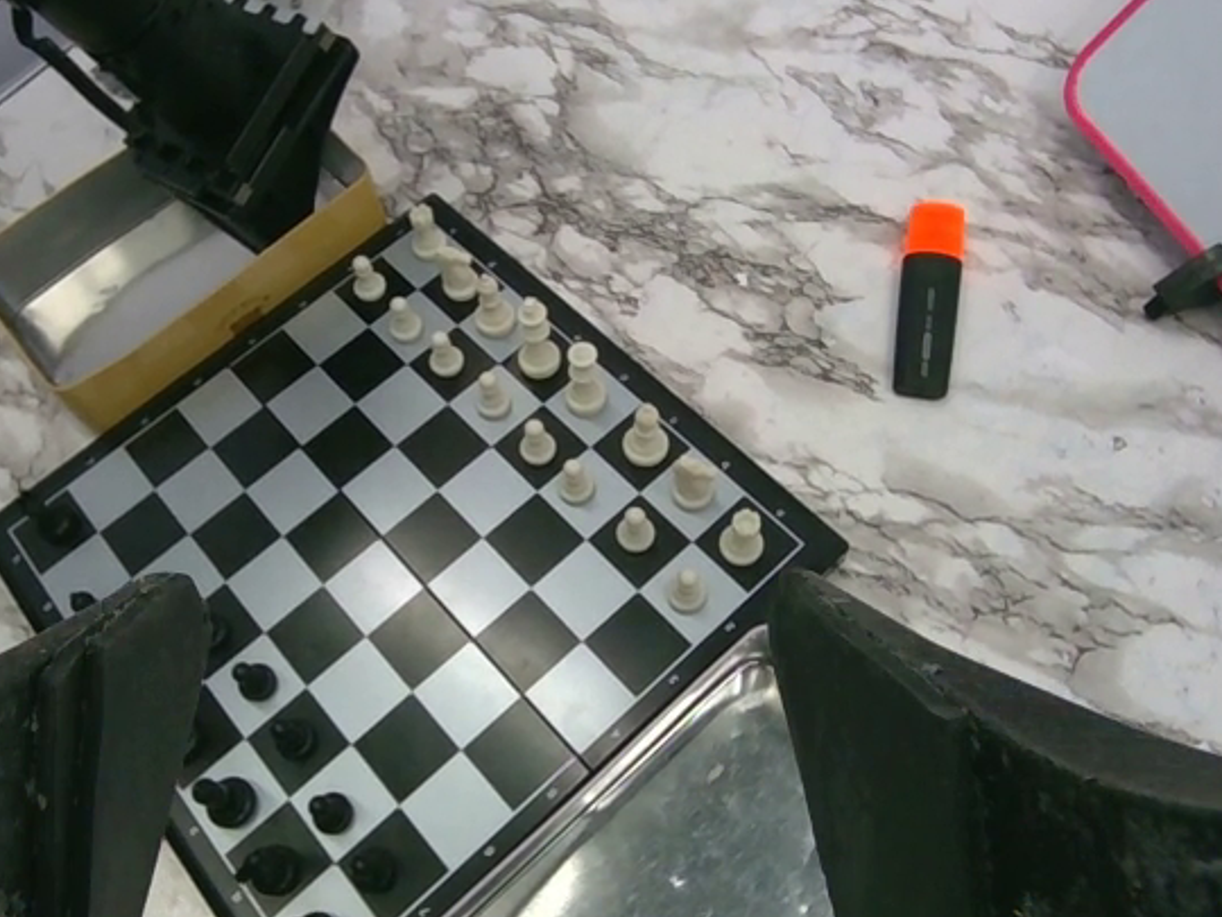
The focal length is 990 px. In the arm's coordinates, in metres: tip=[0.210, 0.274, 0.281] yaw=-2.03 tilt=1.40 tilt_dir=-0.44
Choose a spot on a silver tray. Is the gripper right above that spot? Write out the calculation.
Silver tray: at (655, 904)
Going straight down, the gripper lands at: (581, 859)
Gap right in the picture ≈ 0.027 m
Gap up in the picture ≈ -0.016 m
Picture right, in the arm's axes = (cos(yaw), sin(yaw)) = (cos(-2.03), sin(-2.03)) = (-0.443, -0.896)
Picture up, in the arm's axes = (-sin(yaw), cos(yaw)) = (0.896, -0.443)
Move = gap right · picture right + gap up · picture up = 0.027 · (-0.443, -0.896) + (-0.016) · (0.896, -0.443) = (-0.026, -0.017) m
Target = tip + move = (0.210, 0.274) + (-0.026, -0.017) = (0.184, 0.257) m
Length of the move = √((-0.026)² + (-0.017)²) = 0.031 m
Lined up (within 0.02 m)? 0.031 ≥ 0.02, so no
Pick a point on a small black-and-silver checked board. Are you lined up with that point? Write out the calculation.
Small black-and-silver checked board: at (474, 644)
Going straight down, the gripper lands at: (581, 859)
Gap right in the picture ≈ -0.040 m
Gap up in the picture ≈ 0.082 m
Picture right, in the arm's axes = (cos(yaw), sin(yaw)) = (cos(-2.03), sin(-2.03)) = (-0.443, -0.896)
Picture up, in the arm's axes = (-sin(yaw), cos(yaw)) = (0.896, -0.443)
Move = gap right · picture right + gap up · picture up = -0.040 · (-0.443, -0.896) + 0.082 · (0.896, -0.443) = (0.091, 0.000) m
Target = tip + move = (0.210, 0.274) + (0.091, 0.000) = (0.301, 0.274) m
Length of the move = √(0.091² + 0.000²) = 0.091 m
Lined up (within 0.02 m)? 0.091 ≥ 0.02, so no
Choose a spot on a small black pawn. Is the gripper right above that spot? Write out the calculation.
Small black pawn: at (227, 795)
Going straight down, the gripper lands at: (581, 859)
Gap right in the picture ≈ -0.136 m
Gap up in the picture ≈ 0.022 m
Picture right, in the arm's axes = (cos(yaw), sin(yaw)) = (cos(-2.03), sin(-2.03)) = (-0.443, -0.896)
Picture up, in the arm's axes = (-sin(yaw), cos(yaw)) = (0.896, -0.443)
Move = gap right · picture right + gap up · picture up = -0.136 · (-0.443, -0.896) + 0.022 · (0.896, -0.443) = (0.080, 0.112) m
Target = tip + move = (0.210, 0.274) + (0.080, 0.112) = (0.290, 0.386) m
Length of the move = √(0.080² + 0.112²) = 0.138 m
Lined up (within 0.02 m)? 0.138 ≥ 0.02, so no
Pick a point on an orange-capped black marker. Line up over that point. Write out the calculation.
Orange-capped black marker: at (933, 234)
Going straight down, the gripper lands at: (581, 859)
Gap right in the picture ≈ 0.181 m
Gap up in the picture ≈ 0.276 m
Picture right, in the arm's axes = (cos(yaw), sin(yaw)) = (cos(-2.03), sin(-2.03)) = (-0.443, -0.896)
Picture up, in the arm's axes = (-sin(yaw), cos(yaw)) = (0.896, -0.443)
Move = gap right · picture right + gap up · picture up = 0.181 · (-0.443, -0.896) + 0.276 · (0.896, -0.443) = (0.167, -0.284) m
Target = tip + move = (0.210, 0.274) + (0.167, -0.284) = (0.377, -0.010) m
Length of the move = √(0.167² + (-0.284)²) = 0.329 m
Already lined up (within 0.02 m)? 0.329 ≥ 0.02, so no
